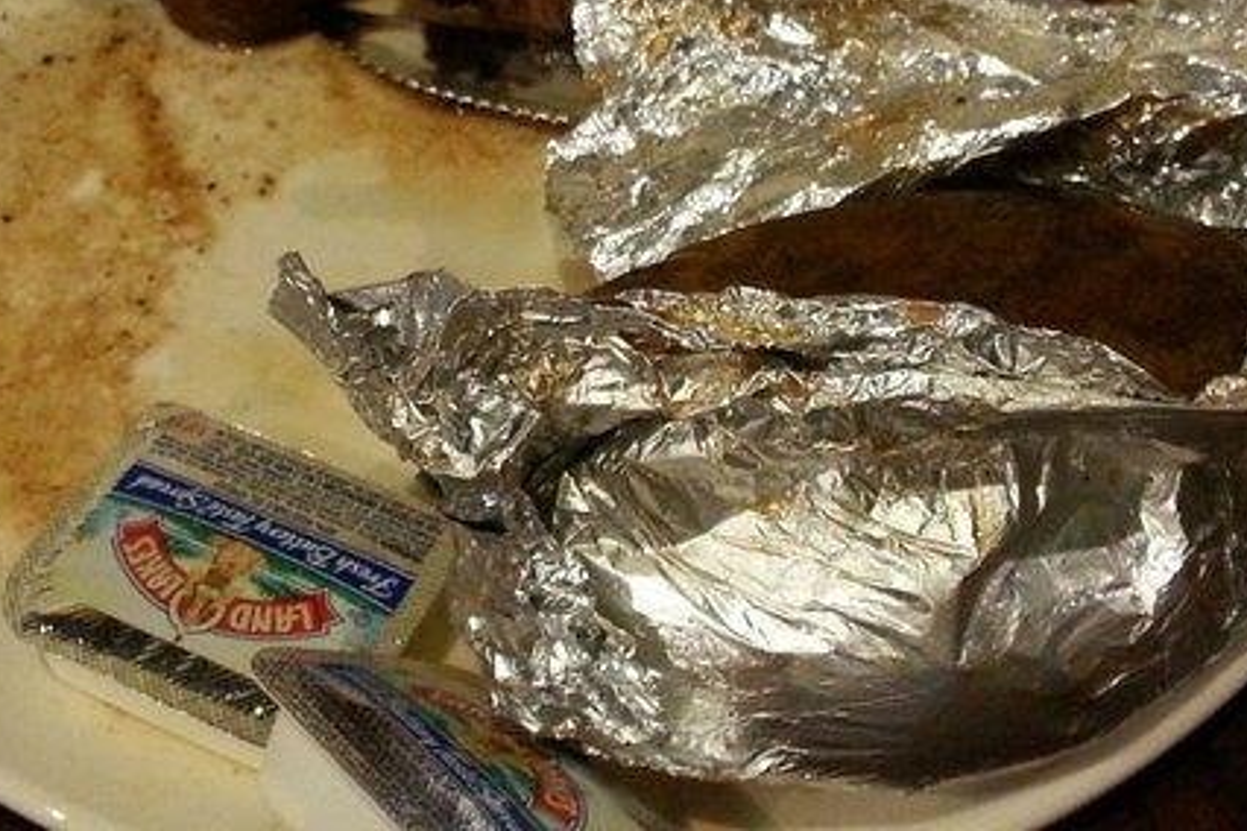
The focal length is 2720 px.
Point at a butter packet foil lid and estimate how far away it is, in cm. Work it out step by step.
Position in the image: (221, 572)
Edge pixels: (4, 601), (449, 542)
Apparent size = √((449 − 4)² + (601 − 542)²) = 449 px
True size ≈ 6.0 cm
Depth = focal length × true size / apparent size = 2720 × 6.0 / 449 = 36.3 cm
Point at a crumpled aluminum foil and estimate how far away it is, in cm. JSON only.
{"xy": [879, 472], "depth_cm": 33.5}
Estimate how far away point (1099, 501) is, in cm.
33.5
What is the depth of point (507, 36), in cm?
45.9
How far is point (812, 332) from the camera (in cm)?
34.7
